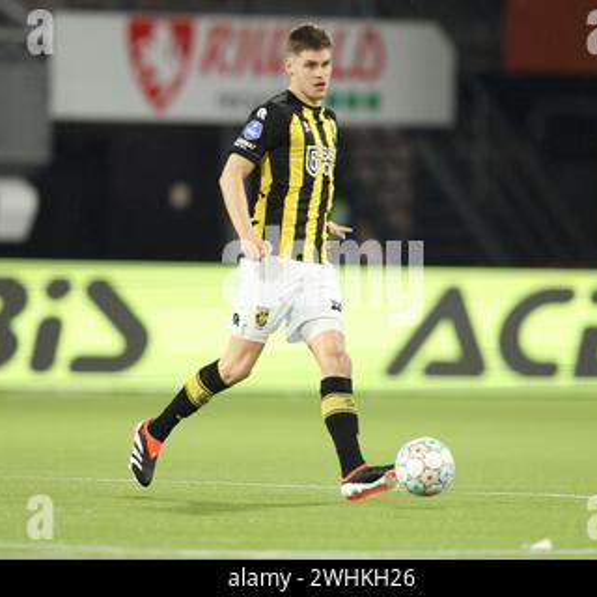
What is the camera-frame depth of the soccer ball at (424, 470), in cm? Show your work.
Edges: (394, 466), (455, 466)
Physical size across the view ~ 29.8 cm
Size in pixels = 455 - 394 = 61 px
Focal length ~ 2240 px
Distance from the camera = focal length * physical size / size in pixels = 2240 * 29.8 / 61 = 1094.3 cm
